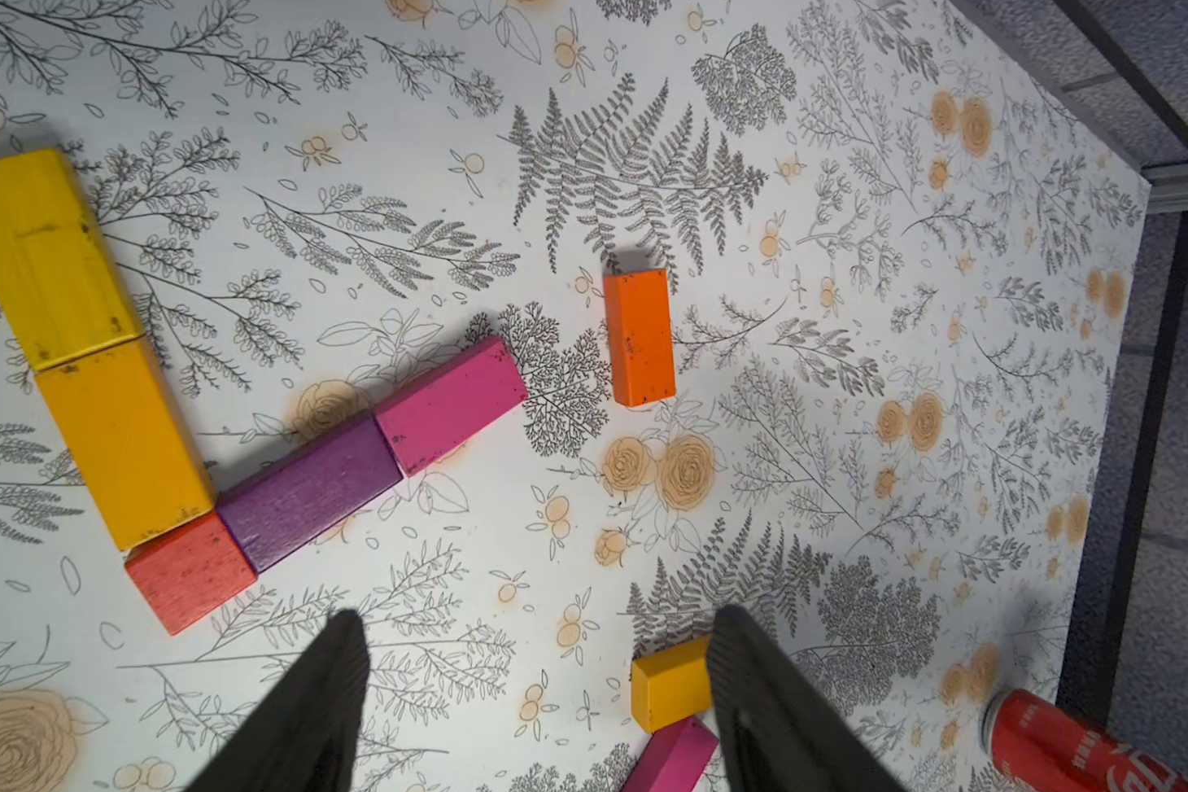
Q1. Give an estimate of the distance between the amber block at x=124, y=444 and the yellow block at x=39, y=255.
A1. The real-world distance between the amber block at x=124, y=444 and the yellow block at x=39, y=255 is approximately 2.4 inches.

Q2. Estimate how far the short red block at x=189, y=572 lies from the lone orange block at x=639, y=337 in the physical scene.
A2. Going straight from the lone orange block at x=639, y=337 to the short red block at x=189, y=572 covers 7.9 inches.

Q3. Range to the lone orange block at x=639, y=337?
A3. The lone orange block at x=639, y=337 lies at roughly 10.4 inches from the camera.

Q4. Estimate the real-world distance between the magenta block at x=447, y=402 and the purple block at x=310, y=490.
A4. The 3D distance between the magenta block at x=447, y=402 and the purple block at x=310, y=490 comes to 2.3 inches.

